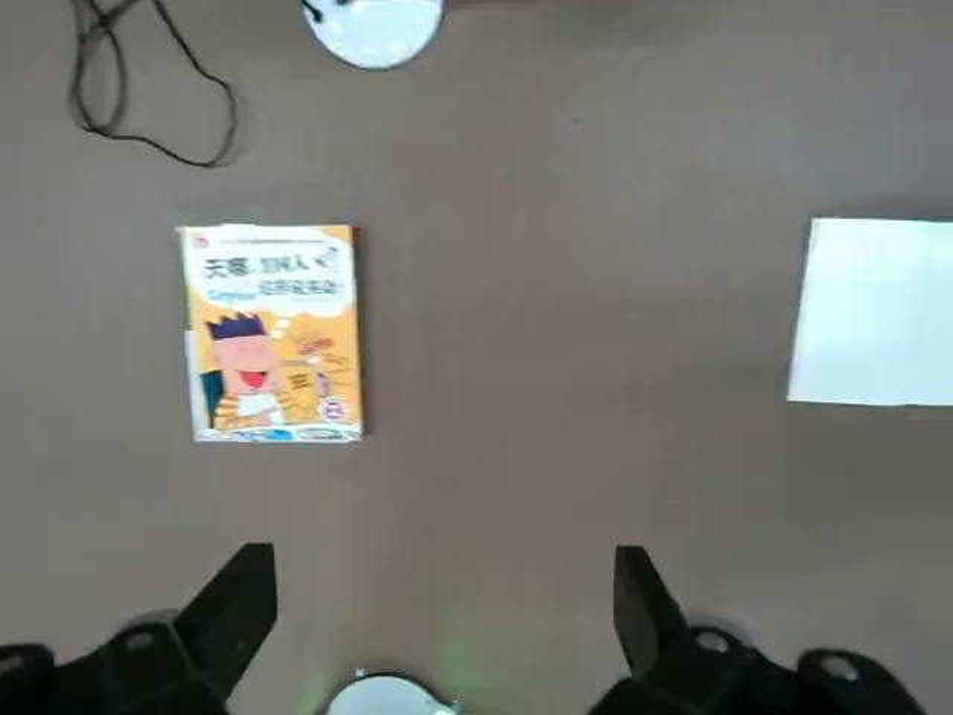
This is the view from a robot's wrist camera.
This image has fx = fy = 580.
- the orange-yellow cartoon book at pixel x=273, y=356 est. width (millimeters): 185
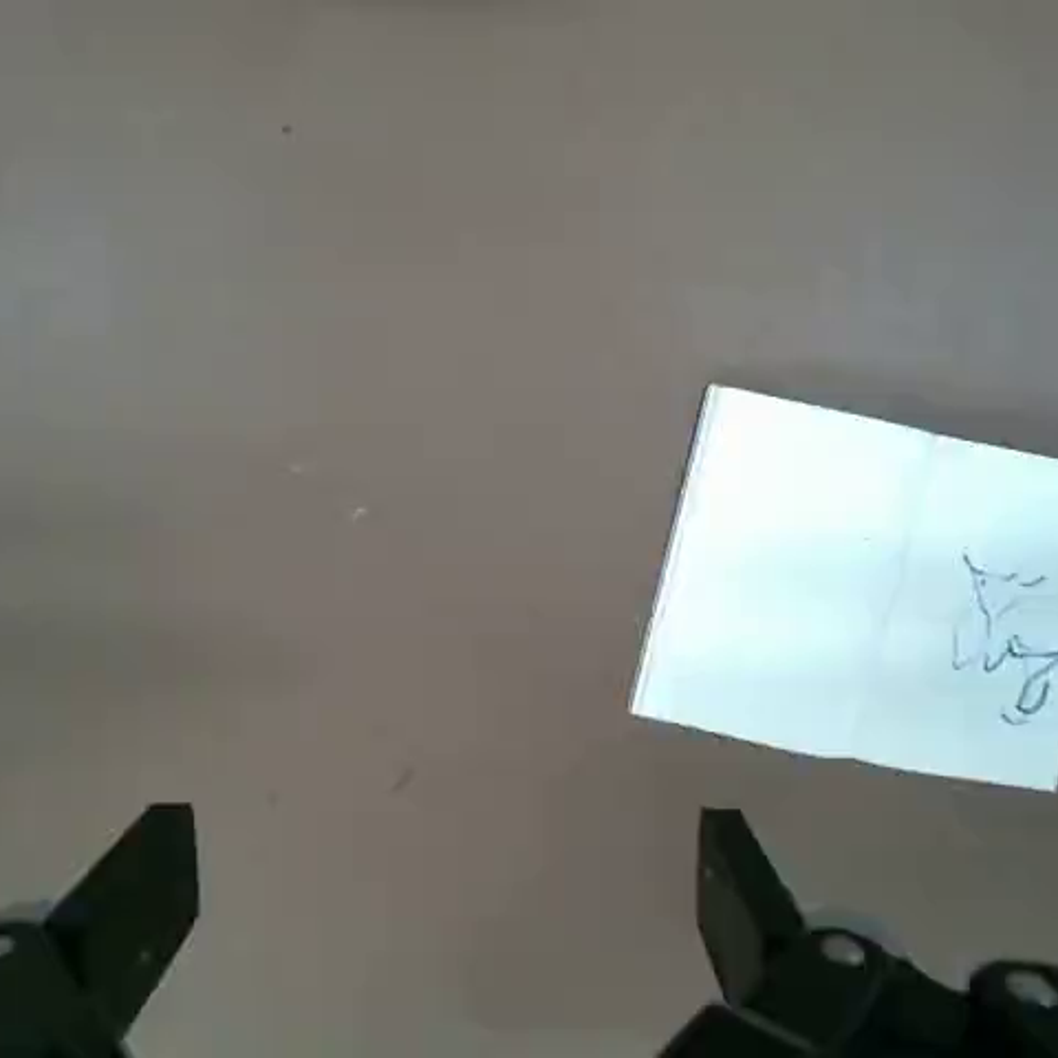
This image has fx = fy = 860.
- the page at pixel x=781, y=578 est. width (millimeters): 144
